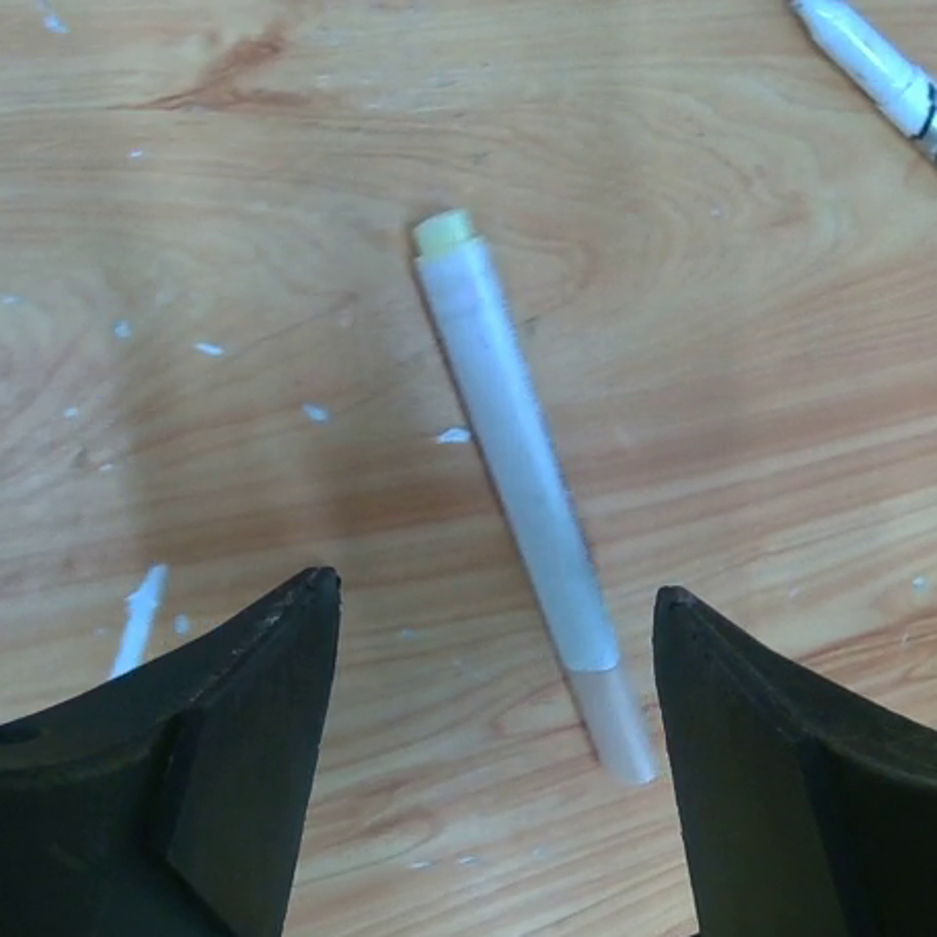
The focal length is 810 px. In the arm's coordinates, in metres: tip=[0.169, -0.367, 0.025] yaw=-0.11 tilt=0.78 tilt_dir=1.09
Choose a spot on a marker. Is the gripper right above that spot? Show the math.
Marker: at (911, 101)
Spot straight below the gripper: (471, 581)
Offset right in the image: about 0.088 m
Offset up in the image: about 0.098 m
Image right, in the arm's axes = (cos(yaw), sin(yaw)) = (cos(-0.11), sin(-0.11)) = (0.994, -0.110)
Image up, in the arm's axes = (-sin(yaw), cos(yaw)) = (0.110, 0.994)
Move = offset right * image right + offset up * image up = 0.088 * (0.994, -0.110) + 0.098 * (0.110, 0.994) = (0.098, 0.088) m
New position = tip + move = (0.169, -0.367) + (0.098, 0.088) = (0.267, -0.279) m
Distance to move = sqrt(0.098^2 + 0.088^2) = 0.132 m
Lined up (within 0.02 m)? 0.132 >= 0.02, so no
